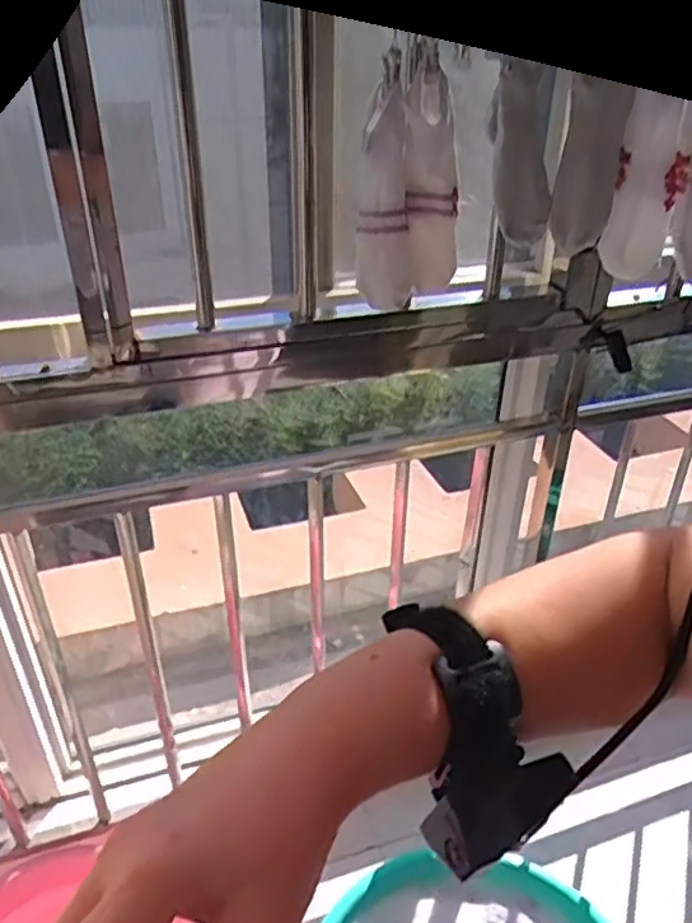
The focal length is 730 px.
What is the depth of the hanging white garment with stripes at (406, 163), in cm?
81.3
